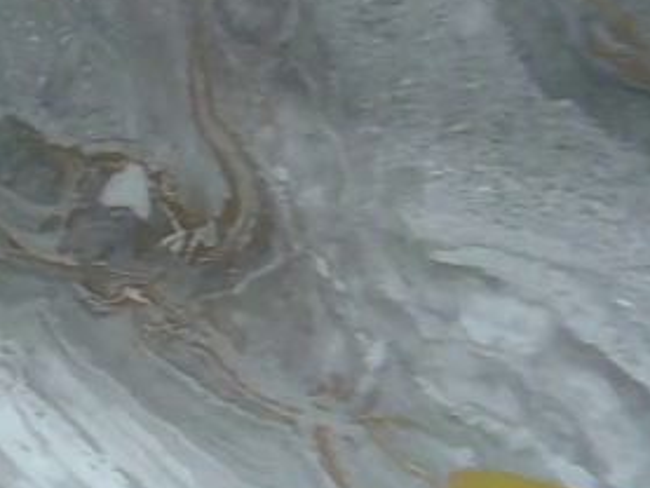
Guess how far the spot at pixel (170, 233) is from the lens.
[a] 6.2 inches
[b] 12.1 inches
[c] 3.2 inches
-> [b]
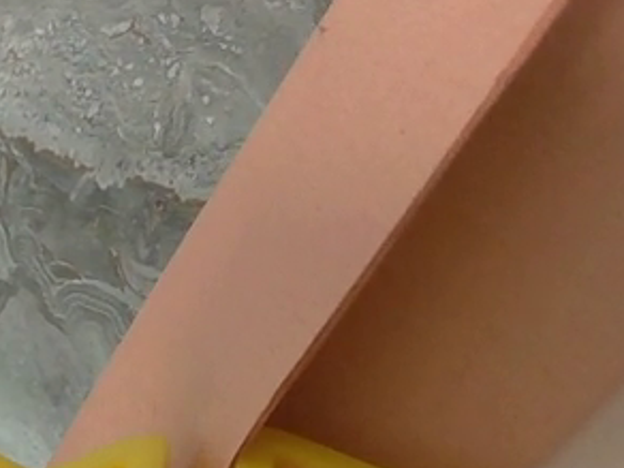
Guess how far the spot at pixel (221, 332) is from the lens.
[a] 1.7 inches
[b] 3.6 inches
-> [b]
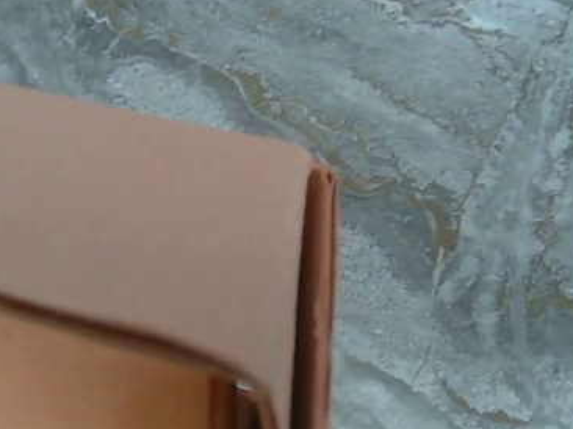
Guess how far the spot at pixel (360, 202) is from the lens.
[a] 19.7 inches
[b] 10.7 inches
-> [b]
